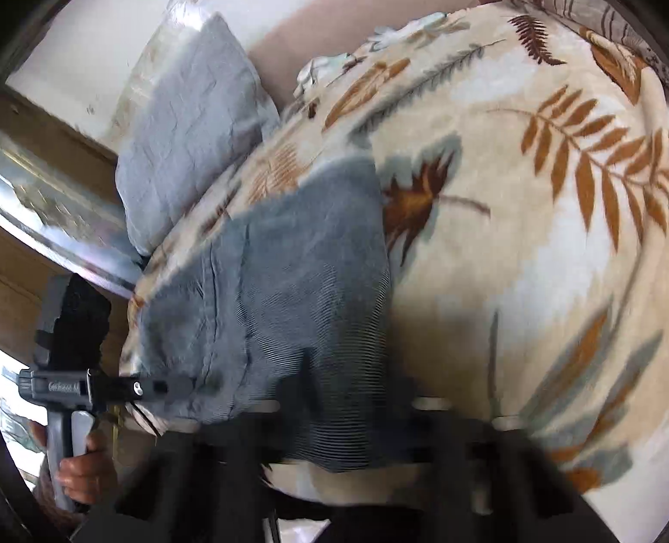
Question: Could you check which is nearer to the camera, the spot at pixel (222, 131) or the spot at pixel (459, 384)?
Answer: The spot at pixel (459, 384)

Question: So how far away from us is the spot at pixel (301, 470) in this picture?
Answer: About 0.134 meters

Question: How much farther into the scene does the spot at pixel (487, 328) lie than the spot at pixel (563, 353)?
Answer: About 0.028 meters

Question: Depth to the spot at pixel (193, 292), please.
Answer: About 0.271 meters

